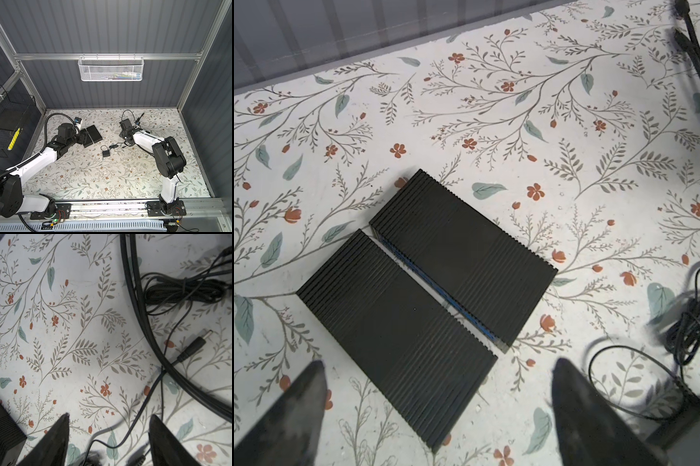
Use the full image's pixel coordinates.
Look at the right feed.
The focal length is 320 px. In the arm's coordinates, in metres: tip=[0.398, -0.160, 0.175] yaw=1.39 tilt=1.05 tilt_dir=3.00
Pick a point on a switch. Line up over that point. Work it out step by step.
Switch: at (463, 258)
Spot straight below the gripper: (449, 401)
Offset right in the picture: about 0.013 m
Offset up in the picture: about 0.088 m
Picture right, in the arm's axes = (cos(yaw), sin(yaw)) = (cos(1.39), sin(1.39)) = (0.180, 0.984)
Picture up, in the arm's axes = (-sin(yaw), cos(yaw)) = (-0.984, 0.180)
Move = offset right * picture right + offset up * picture up = 0.013 * (0.180, 0.984) + 0.088 * (-0.984, 0.180) = (-0.084, 0.029) m
Goal = tip + move = (0.398, -0.160) + (-0.084, 0.029) = (0.314, -0.131) m
Length of the move = sqrt((-0.084)^2 + 0.029^2) = 0.089 m
Lined up before moving (within 0.02 m)? 0.089 >= 0.02, so no
